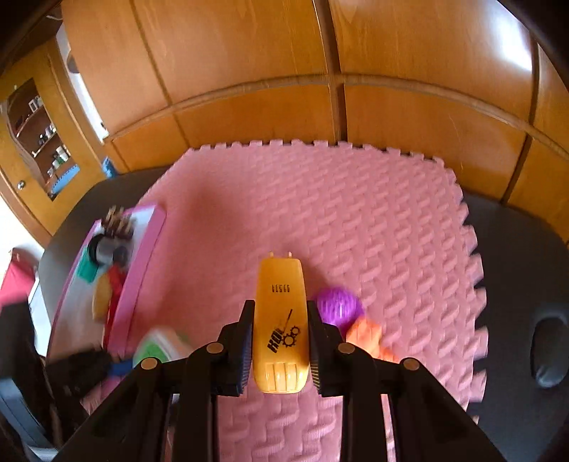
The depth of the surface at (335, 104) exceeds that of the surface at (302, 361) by 0.22 m.
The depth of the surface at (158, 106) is 0.40 m.
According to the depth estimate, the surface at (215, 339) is 0.19 m from the camera.
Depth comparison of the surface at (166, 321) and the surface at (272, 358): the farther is the surface at (166, 321).
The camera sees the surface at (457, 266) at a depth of 0.19 m.
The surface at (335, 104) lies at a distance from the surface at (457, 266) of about 0.32 m.
